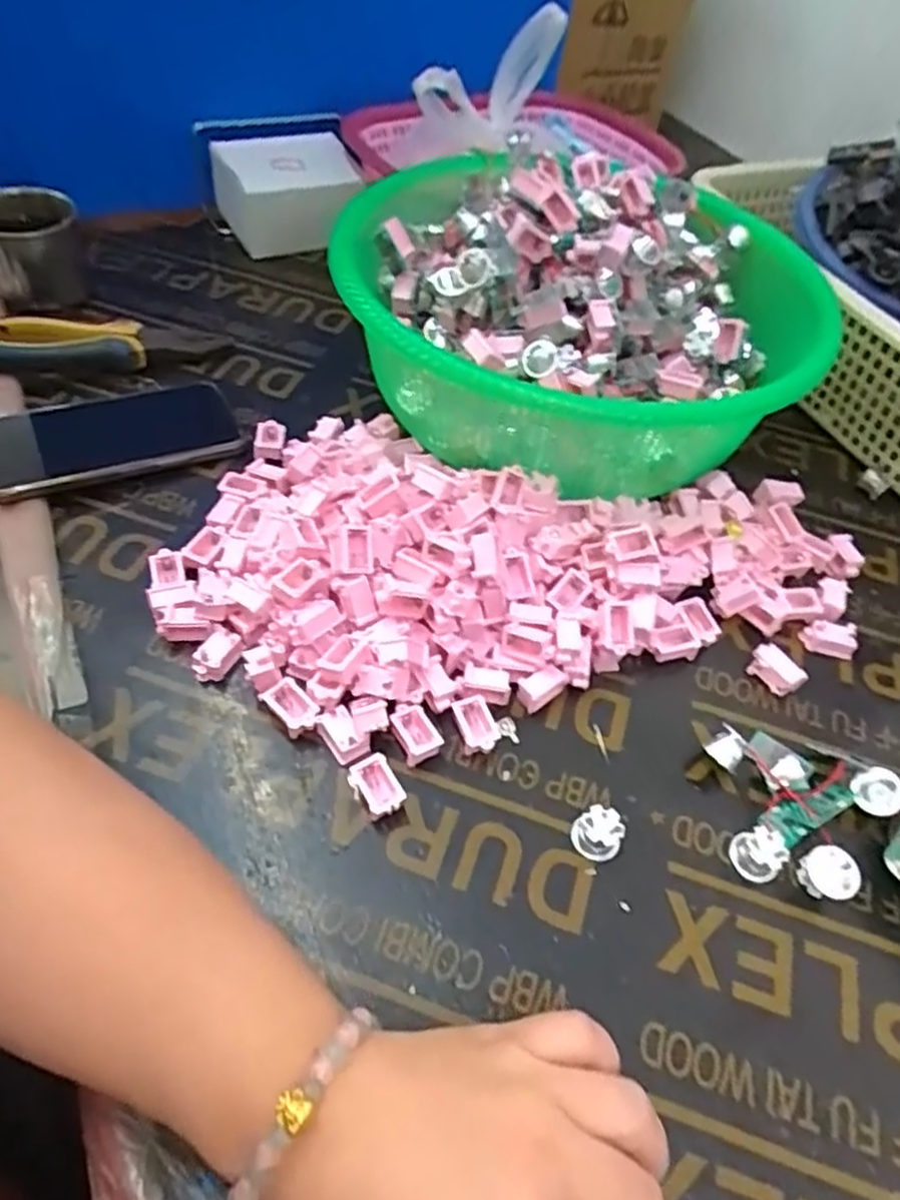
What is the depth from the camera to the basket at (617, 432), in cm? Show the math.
Edge pixels: (328, 266), (839, 352)
Physical size parallel to the image plane ≈ 36.4 cm
Size in pixels = √((839 − 328)² + (352 − 266)²) = 518 px
Focal length ≈ 720 px
Depth = focal length × physical size / size in pixels = 720 × 36.4 / 518 = 50.6 cm
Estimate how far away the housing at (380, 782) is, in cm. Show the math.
Edge pixels: (361, 760), (392, 814)
Physical size parallel to the image plane ≈ 3.1 cm
Size in pixels = √((392 − 361)² + (814 − 760)²) = 62 px
Depth = focal length × physical size / size in pixels = 720 × 3.1 / 62 = 36.0 cm
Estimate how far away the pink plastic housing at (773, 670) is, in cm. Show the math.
Edge pixels: (754, 650), (798, 689)
Physical size parallel to the image plane ≈ 3.5 cm
Size in pixels = √((798 − 754)² + (689 − 650)²) = 59 px
Depth = focal length × physical size / size in pixels = 720 × 3.5 / 59 = 42.7 cm
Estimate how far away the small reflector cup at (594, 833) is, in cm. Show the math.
Edge pixels: (597, 803), (597, 864)
Physical size parallel to the image plane ≈ 2.9 cm
Size in pixels = 864 − 803 = 61 px
Depth = focal length × physical size / size in pixels = 720 × 2.9 / 61 = 34.2 cm
